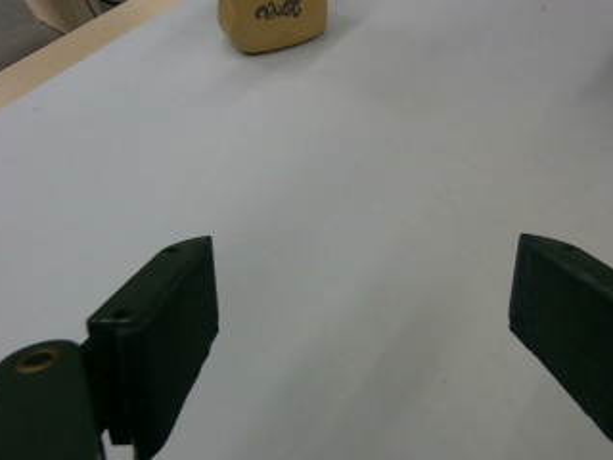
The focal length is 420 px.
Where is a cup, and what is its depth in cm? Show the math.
Pixel: (271, 23)
Endpoints: (221, 27), (324, 27)
Size in the image = 324 - 221 = 103 px
Real size ≈ 7.9 cm
Distance from the camera = focal length × real size / size in the image = 420 × 7.9 / 103 = 32.2 cm
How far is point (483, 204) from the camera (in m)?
0.226
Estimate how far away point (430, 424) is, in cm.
16.6
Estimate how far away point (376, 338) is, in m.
0.189
